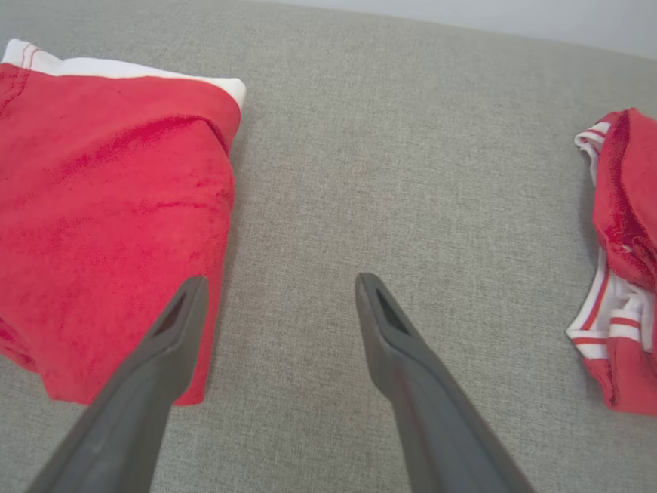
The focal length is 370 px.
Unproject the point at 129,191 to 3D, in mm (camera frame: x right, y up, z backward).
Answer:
(-95, 27, -171)

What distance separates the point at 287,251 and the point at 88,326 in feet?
0.351

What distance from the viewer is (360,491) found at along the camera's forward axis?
0.164m

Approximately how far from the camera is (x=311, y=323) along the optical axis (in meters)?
0.194

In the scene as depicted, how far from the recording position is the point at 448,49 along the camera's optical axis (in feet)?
1.088

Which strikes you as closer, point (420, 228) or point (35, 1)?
point (420, 228)

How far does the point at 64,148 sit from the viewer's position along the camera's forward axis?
179 millimetres

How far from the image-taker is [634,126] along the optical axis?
0.804ft

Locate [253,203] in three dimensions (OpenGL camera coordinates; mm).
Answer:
(-46, 26, -225)

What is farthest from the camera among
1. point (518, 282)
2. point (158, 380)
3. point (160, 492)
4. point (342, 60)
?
point (342, 60)

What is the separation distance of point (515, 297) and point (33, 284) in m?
0.242

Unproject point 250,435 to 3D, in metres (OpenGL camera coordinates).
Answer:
(-0.037, -0.091, -0.168)

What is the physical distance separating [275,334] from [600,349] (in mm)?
167

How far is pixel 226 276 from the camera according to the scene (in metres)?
0.201

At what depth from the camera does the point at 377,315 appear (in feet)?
0.309

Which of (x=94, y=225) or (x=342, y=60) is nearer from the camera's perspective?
(x=94, y=225)

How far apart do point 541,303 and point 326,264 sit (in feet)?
0.394

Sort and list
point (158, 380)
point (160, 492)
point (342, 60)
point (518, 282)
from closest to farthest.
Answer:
1. point (158, 380)
2. point (160, 492)
3. point (518, 282)
4. point (342, 60)

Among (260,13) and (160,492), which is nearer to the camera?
(160,492)

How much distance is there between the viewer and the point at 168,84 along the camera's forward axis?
19.6 centimetres

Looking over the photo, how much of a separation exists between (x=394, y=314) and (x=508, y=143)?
22.3 centimetres

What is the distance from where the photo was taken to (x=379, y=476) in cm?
16.7

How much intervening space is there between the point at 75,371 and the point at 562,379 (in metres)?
0.233
